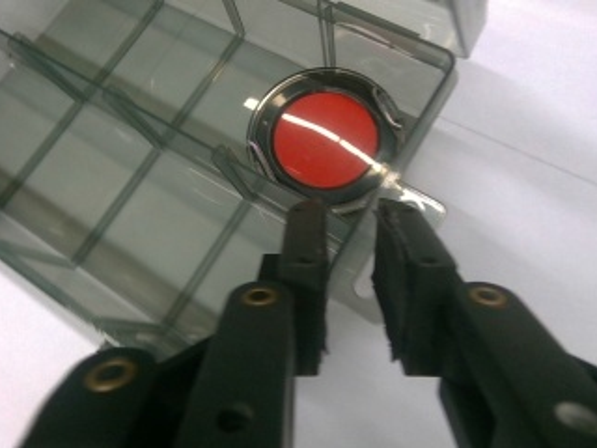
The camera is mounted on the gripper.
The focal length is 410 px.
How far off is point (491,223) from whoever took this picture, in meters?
0.150

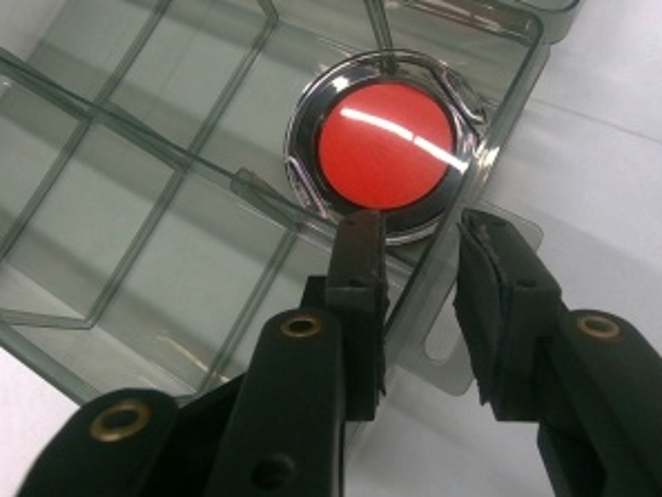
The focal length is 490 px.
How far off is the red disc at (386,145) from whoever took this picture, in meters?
0.140

